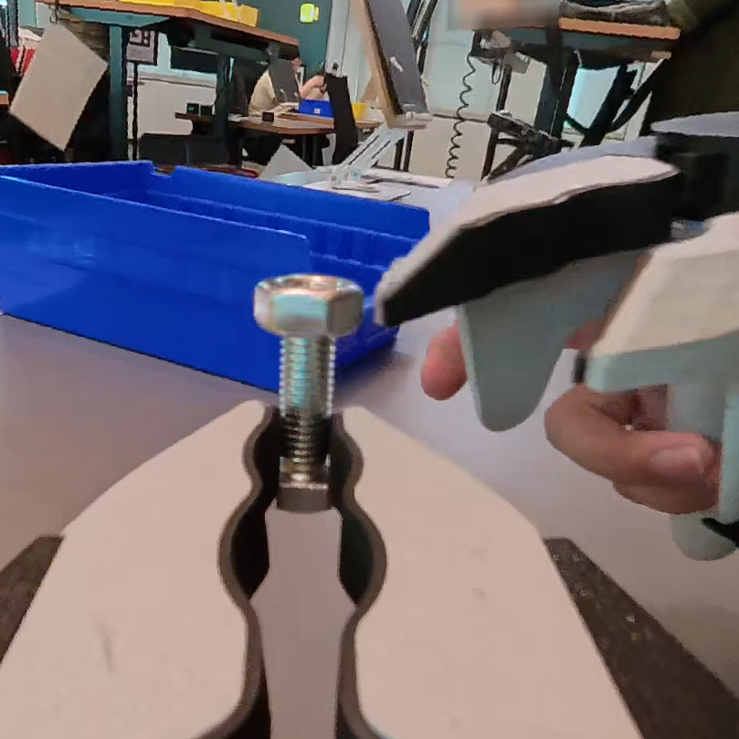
| distance from camera to point (340,285) | 12.8 cm |
| point (667,49) depth value | 294.7 cm |
| range to point (90,711) | 6.5 cm |
| distance point (90,711) to point (735,705) | 6.3 cm |
| point (735,705) depth estimate | 7.2 cm |
| distance camera to point (557,127) | 315.4 cm |
